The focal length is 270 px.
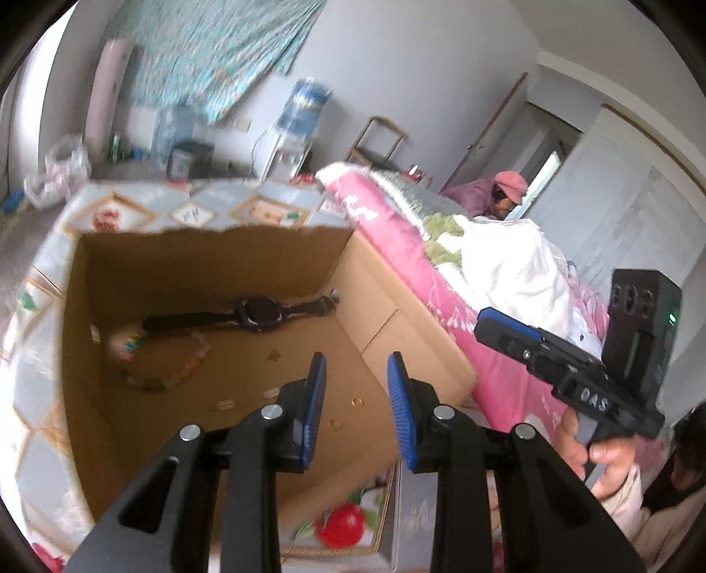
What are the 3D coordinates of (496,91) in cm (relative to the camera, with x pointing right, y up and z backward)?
(137.2, 198.2, -176.2)

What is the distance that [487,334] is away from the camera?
0.164 meters

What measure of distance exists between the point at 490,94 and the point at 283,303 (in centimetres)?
279.1

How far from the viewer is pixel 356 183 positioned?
68.7 centimetres

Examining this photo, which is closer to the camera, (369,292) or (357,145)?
(369,292)

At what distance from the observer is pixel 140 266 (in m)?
0.174

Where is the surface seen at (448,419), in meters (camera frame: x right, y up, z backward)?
(0.029, -0.037, -0.073)

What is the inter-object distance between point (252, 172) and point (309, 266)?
1.693m

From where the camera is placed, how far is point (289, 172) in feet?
5.398

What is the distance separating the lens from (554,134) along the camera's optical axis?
235.0cm

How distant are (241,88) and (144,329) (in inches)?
66.96

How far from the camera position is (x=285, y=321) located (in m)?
0.312

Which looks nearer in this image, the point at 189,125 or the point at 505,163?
the point at 189,125

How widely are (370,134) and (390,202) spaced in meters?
1.503

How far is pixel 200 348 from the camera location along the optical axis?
0.233 meters

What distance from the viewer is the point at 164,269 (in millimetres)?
193

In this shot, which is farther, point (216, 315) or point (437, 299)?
point (437, 299)
